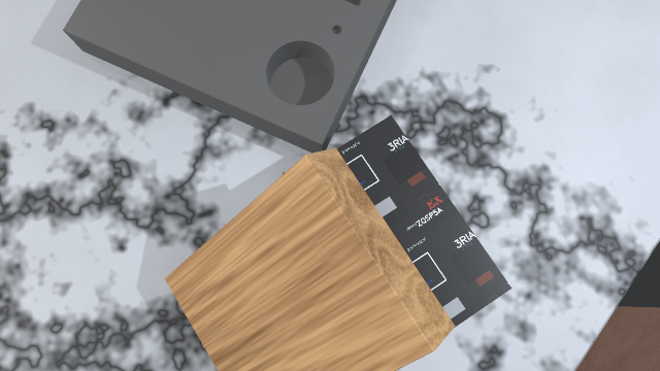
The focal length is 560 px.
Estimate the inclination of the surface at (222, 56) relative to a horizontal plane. 0°
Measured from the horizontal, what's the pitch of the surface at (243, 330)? 38°
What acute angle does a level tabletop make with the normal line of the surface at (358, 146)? 90°
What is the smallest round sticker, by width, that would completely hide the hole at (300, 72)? 4.7 centimeters
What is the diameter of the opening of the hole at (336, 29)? 0.7 centimeters
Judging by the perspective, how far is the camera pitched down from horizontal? 78°
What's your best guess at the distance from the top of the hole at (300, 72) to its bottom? 2.7 centimeters
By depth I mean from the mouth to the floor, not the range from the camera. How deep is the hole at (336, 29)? 0.6 centimeters
